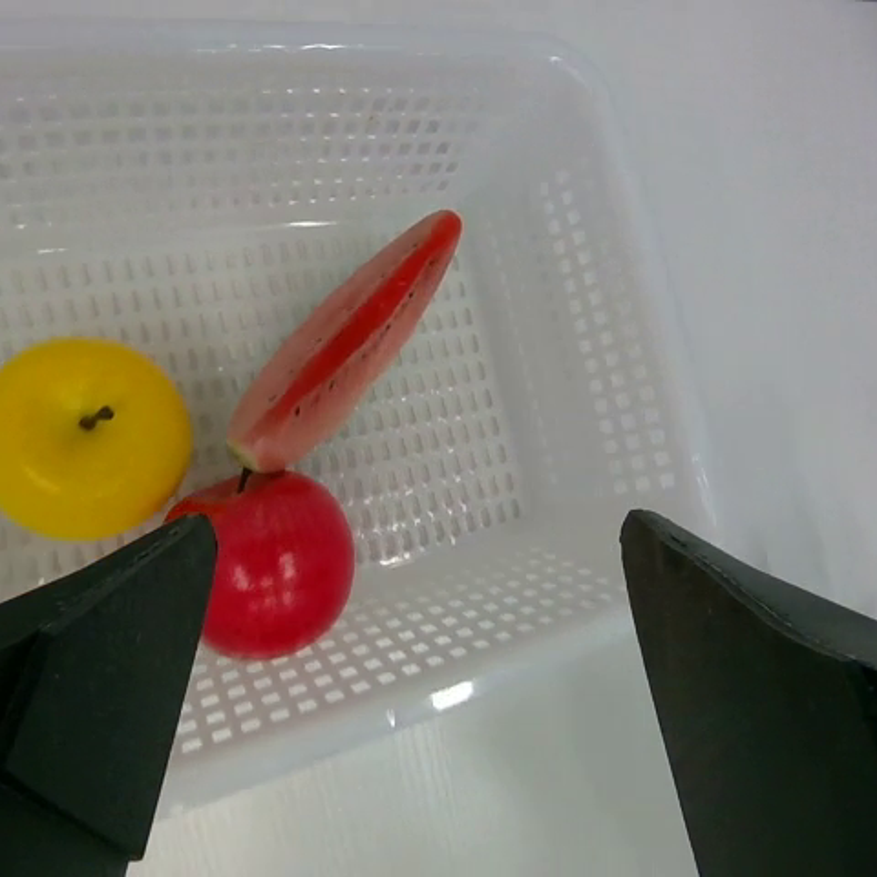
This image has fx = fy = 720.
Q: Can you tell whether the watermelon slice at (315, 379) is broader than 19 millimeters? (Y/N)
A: Y.
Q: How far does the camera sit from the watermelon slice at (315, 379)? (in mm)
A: 295 millimeters.
